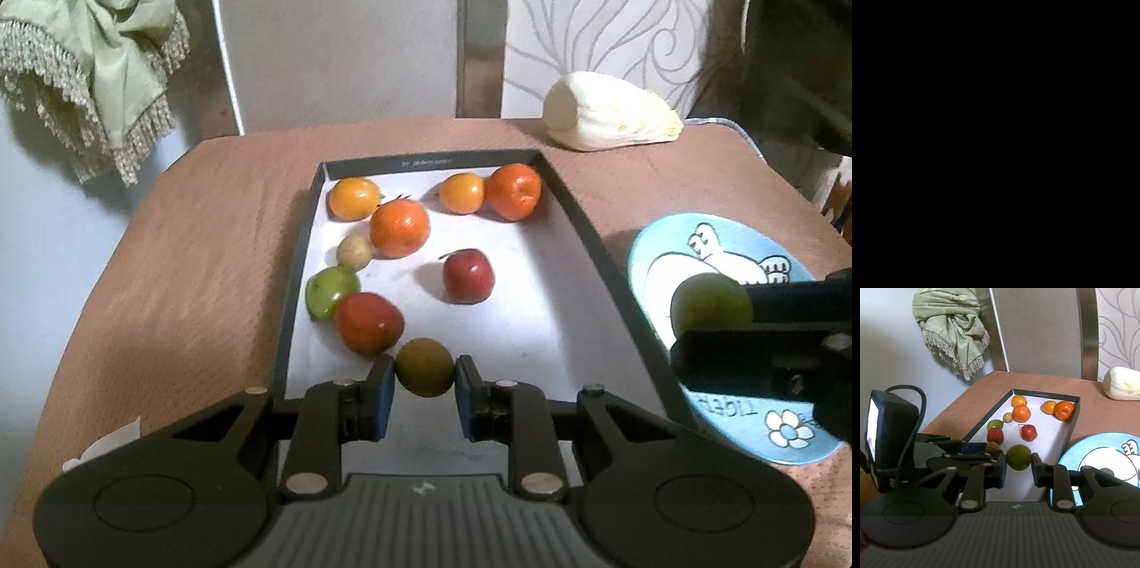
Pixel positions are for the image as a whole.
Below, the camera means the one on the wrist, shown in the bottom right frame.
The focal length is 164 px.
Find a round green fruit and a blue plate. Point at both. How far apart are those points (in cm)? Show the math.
Round green fruit: at (1018, 457), depth ≈ 13.9 cm
Blue plate: at (1116, 445), depth ≈ 24.3 cm
Difference across the image ≈ 17.1 cm
Depth difference = 24.3 − 13.9 = 10.4 cm
Straight-line distance = √(difference across the image² + depth difference²) = √(17.1² + 10.4²) = 20.0 cm
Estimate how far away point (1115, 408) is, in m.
0.341
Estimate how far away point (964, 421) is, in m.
0.403
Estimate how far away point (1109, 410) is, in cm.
34.1
